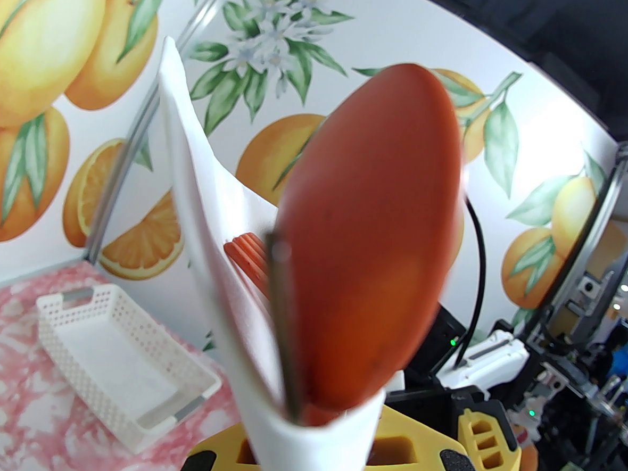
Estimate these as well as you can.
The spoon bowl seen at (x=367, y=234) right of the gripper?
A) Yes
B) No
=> A
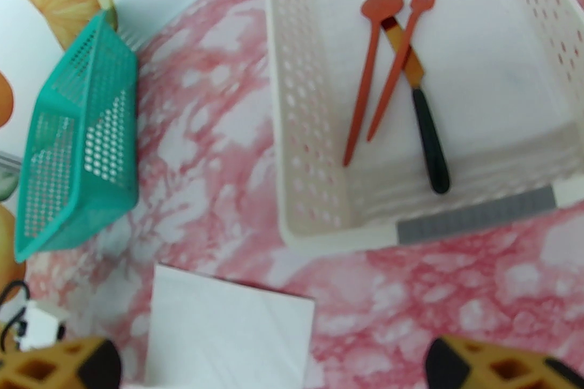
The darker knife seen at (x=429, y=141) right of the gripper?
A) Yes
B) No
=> A
